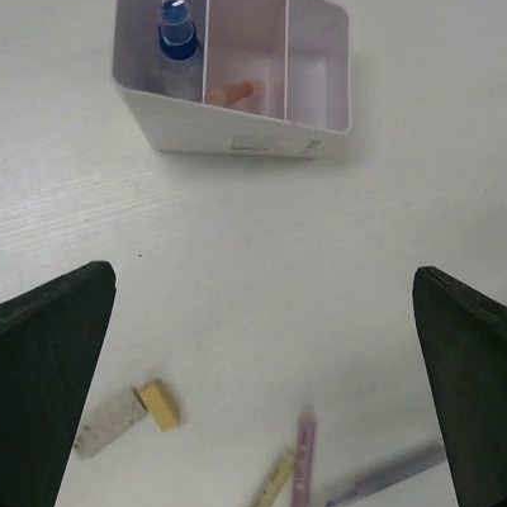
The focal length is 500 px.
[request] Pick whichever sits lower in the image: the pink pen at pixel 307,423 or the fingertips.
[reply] The pink pen at pixel 307,423
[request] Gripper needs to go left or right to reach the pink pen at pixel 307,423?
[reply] Right
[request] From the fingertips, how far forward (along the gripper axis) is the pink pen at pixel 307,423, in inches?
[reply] Around 1.3 in
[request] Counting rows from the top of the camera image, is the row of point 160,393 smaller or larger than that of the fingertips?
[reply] Larger
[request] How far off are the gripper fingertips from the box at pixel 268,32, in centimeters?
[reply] Around 25.2 cm
